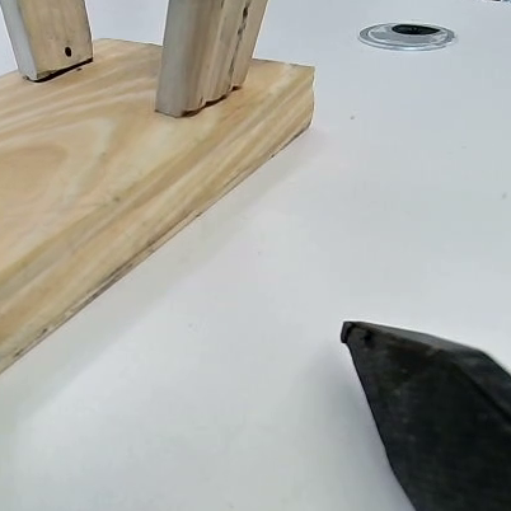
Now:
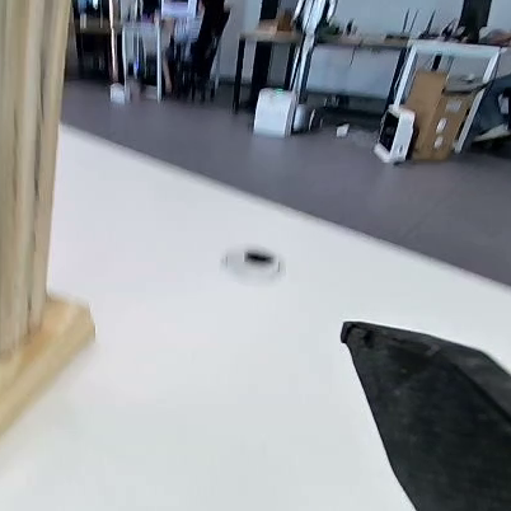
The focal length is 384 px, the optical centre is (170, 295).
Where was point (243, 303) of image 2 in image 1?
[413, 75]
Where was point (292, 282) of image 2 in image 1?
[482, 50]
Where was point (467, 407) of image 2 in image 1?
on the gripper
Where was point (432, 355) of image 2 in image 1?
on the gripper
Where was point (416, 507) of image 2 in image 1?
on the gripper
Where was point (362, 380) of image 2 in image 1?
on the gripper
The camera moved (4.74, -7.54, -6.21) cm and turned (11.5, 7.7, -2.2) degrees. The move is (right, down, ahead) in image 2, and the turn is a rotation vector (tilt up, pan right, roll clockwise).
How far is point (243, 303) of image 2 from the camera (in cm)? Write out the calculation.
In image 1: (413, 75)
Lens distortion: small
With the camera's turn undone = (413, 75) rotated by (-11.5, -7.7, 2.2) degrees = (336, 186)
Shift in y = 186 - 303 = -117 px
Pixels from centre = 186 - 295 = -109 px
Depth = (focal length · move down - pixels from centre · move ahead) / shift = (384 · (-7.54) - (-109) · (-6.21)) / (-117) = (-2895.36 - 676.89) / (-117) = -3572.25 / (-117) = 30.5 cm
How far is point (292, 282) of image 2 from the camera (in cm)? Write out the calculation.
In image 1: (482, 50)
Lens distortion: small
With the camera's turn undone = (482, 50) rotated by (-11.5, -7.7, 2.2) degrees = (388, 172)
Shift in y = 172 - 282 = -110 px
Pixels from centre = 172 - 295 = -123 px
Depth = (focal length · move down - pixels from centre · move ahead) / shift = (384 · (-7.54) - (-123) · (-6.21)) / (-110) = (-2895.36 - 763.83) / (-110) = -3659.19 / (-110) = 33.3 cm
